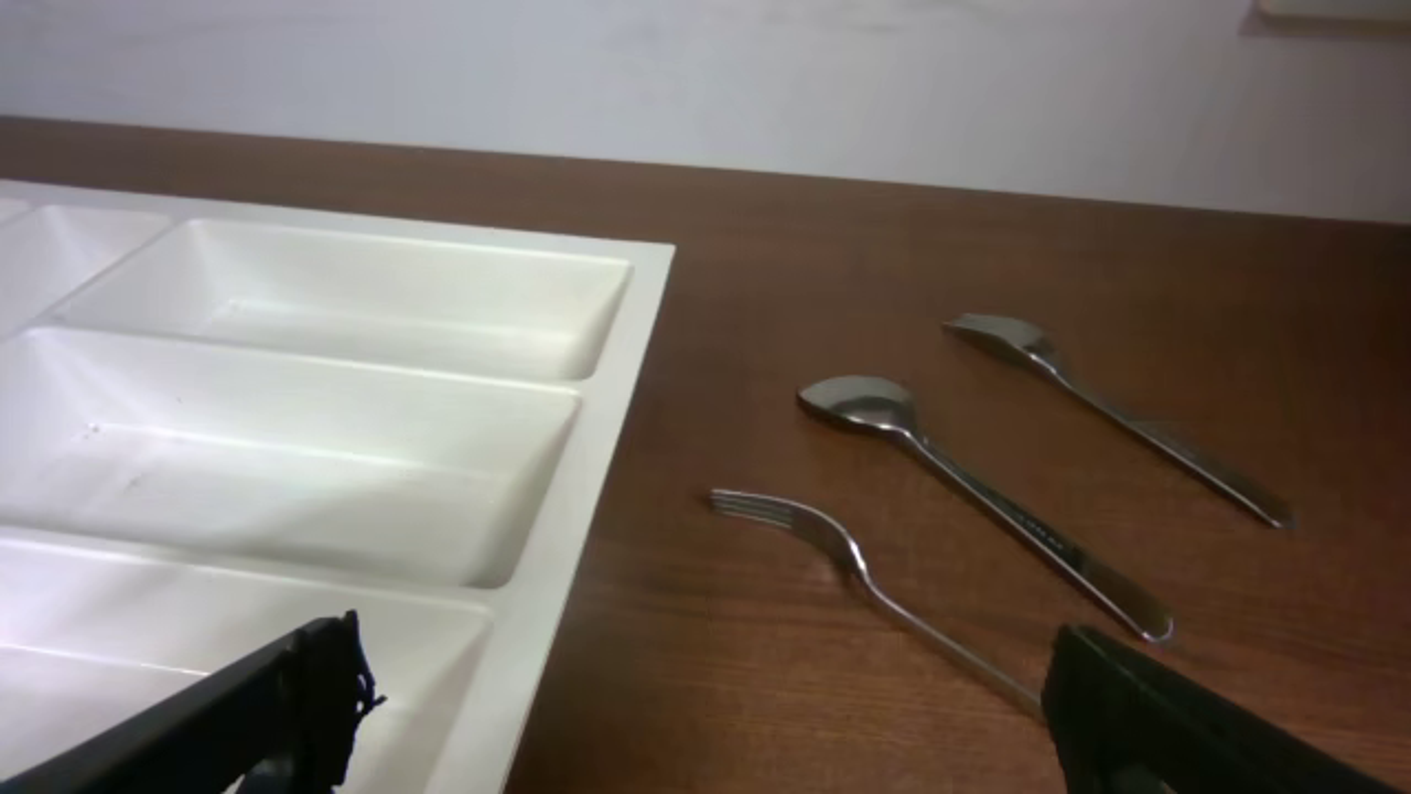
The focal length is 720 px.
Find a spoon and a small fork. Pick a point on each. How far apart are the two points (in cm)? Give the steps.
Spoon: pixel (865, 404), depth ≈ 35.2 cm
Small fork: pixel (810, 526), depth ≈ 30.5 cm
Difference across the image ≈ 6.1 cm
Depth difference = 35.2 − 30.5 = 4.7 cm
Straight-line distance = √(difference across the image² + depth difference²) = √(6.1² + 4.7²) = 7.7 cm
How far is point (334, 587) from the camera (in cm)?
22.1
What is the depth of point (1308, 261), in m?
0.510
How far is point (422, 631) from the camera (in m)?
0.228
